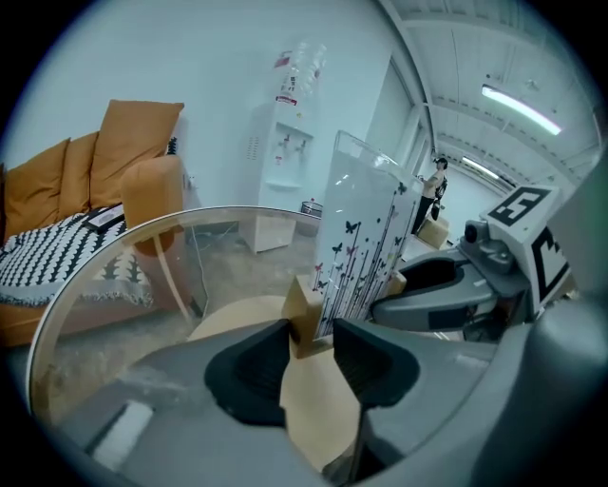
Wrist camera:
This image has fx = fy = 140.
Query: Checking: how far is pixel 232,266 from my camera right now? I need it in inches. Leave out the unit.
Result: 13.5
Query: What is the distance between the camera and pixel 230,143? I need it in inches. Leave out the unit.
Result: 24.8
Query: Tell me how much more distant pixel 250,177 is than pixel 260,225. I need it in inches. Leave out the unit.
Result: 14.5
